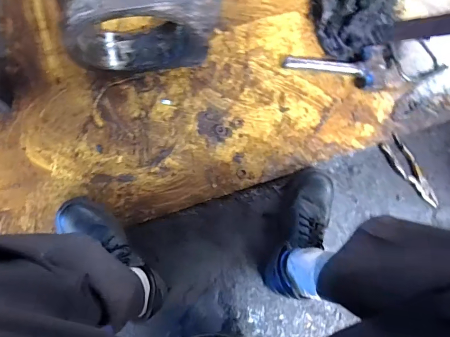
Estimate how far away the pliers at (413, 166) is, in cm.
78.9
